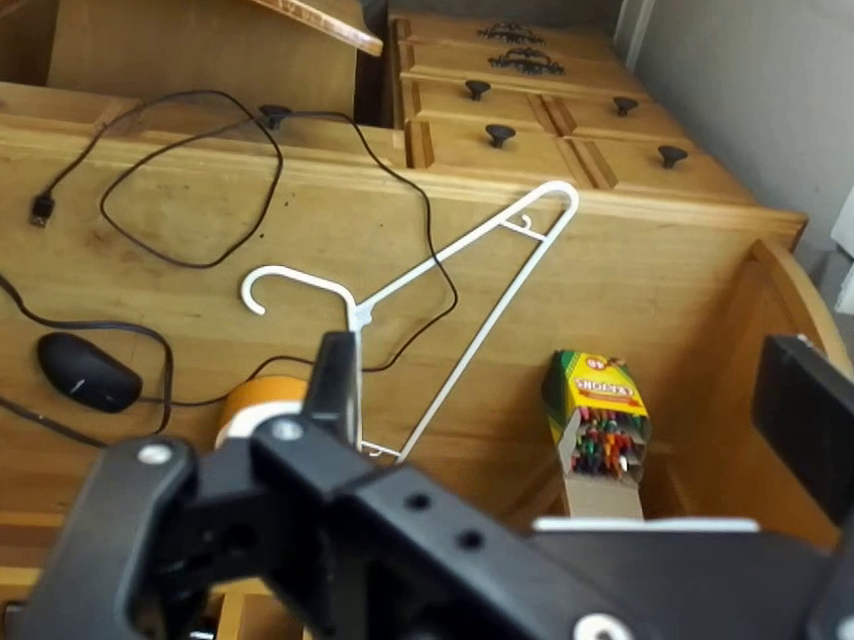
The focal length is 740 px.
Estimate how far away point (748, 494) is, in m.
0.697
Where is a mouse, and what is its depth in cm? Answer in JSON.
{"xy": [84, 371], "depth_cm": 70.9}
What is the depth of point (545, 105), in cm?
91.4
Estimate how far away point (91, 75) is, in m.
0.898
